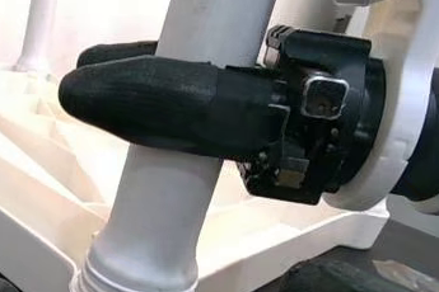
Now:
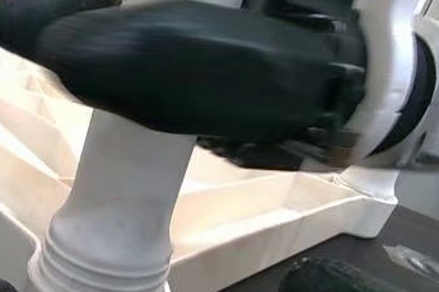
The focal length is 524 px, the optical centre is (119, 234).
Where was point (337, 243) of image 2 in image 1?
[334, 254]
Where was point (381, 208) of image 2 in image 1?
[373, 222]
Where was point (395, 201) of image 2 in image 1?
[386, 214]
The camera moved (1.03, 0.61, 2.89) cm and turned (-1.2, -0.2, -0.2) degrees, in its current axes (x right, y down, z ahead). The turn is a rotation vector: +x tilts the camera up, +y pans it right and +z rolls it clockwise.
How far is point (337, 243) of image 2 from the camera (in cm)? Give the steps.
Same point in image 1: (334, 254)
Lens distortion: small
Without the rotation = (334, 254) rotated by (1.2, 0.2, 0.2) degrees = (336, 244)
Shift in x = 336 - 337 = -1 px, too small to triangulate
Depth ~ 46.3 cm
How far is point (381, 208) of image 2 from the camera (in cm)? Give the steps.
Same point in image 1: (373, 222)
Lens distortion: small
Without the rotation = (373, 222) rotated by (1.2, 0.2, 0.2) degrees = (375, 212)
Shift in x = 375 - 381 = -6 px, too small to triangulate
Depth ~ 47.5 cm
